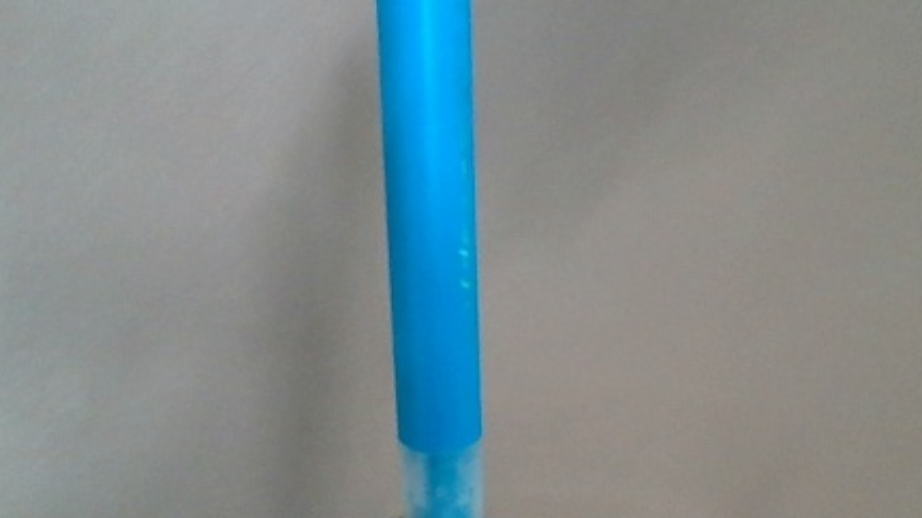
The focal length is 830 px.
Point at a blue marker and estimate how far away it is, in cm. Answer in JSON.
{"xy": [426, 176], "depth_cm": 12.7}
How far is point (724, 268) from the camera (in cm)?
29.8
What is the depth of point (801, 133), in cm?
29.5
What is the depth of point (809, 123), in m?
0.30
